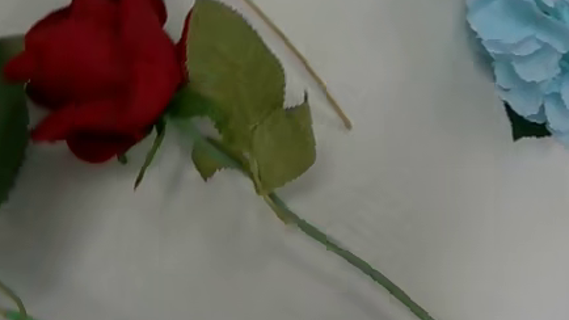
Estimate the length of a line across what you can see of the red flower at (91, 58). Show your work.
Real span ≈ 6.0 cm
Edge pixels: (44, 18), (159, 115)
Apparent span = √((159 - 44)² + (115 - 18)²) = 150 px
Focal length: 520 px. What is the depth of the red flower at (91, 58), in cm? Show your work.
Distance = focal length · real span / apparent span = 520 · 6.0 / 150 = 20.8 cm
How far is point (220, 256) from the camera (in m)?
0.268
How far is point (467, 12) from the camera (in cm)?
37.4
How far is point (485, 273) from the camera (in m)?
0.336
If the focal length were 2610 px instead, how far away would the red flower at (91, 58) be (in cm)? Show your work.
Distance = focal length · real span / apparent span = 2610 · 6.0 / 150 = 104.4 cm
